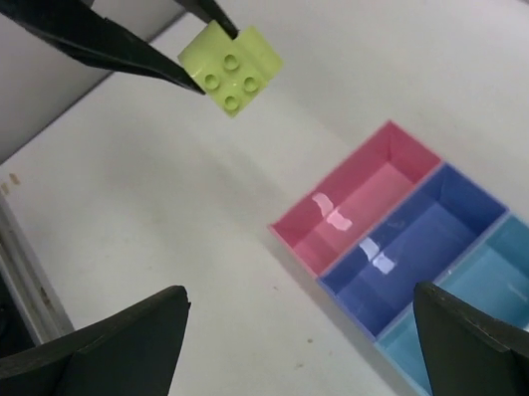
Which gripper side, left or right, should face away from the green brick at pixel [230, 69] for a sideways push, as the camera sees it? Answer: Right.
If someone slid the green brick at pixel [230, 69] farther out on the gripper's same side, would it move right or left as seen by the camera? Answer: Left.
